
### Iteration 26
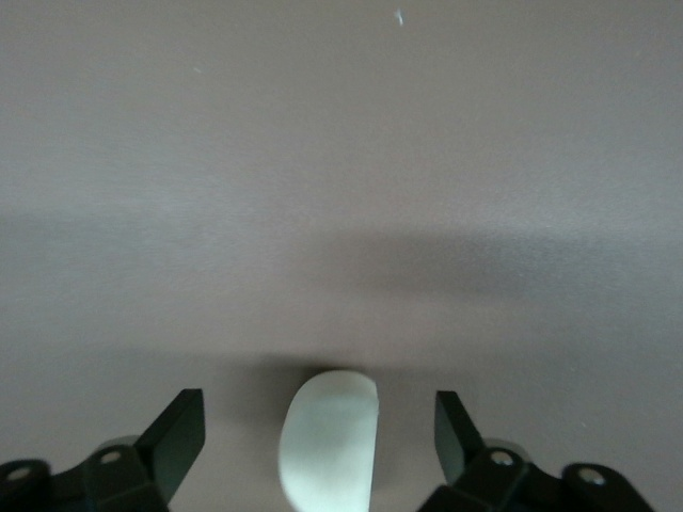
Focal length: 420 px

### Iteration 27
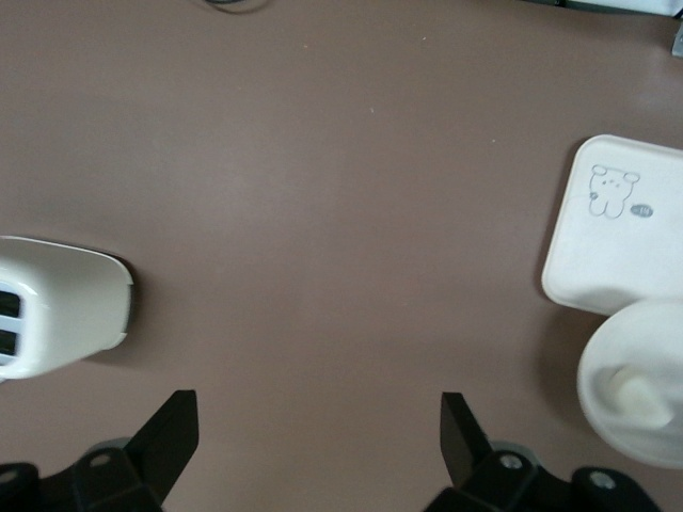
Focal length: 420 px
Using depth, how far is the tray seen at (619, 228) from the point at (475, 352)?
24.3cm
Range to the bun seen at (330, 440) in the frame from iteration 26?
17.5cm
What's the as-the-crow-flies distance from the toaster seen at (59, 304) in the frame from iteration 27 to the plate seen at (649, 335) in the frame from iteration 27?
70.5cm
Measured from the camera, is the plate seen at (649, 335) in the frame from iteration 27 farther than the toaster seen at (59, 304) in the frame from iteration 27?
Yes
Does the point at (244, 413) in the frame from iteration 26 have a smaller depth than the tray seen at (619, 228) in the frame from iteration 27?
Yes
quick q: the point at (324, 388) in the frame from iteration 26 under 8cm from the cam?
No
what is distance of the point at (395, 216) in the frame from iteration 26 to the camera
20.1cm
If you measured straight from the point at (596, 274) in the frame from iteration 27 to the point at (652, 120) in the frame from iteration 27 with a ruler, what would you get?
20.6cm
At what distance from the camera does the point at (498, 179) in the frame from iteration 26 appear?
20.0cm
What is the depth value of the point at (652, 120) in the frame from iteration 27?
51.7cm
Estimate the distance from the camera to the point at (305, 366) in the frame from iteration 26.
20.4cm
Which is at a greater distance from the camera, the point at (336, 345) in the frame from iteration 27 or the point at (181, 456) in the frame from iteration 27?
The point at (336, 345) in the frame from iteration 27
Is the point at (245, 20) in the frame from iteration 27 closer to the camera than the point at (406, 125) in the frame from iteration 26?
No
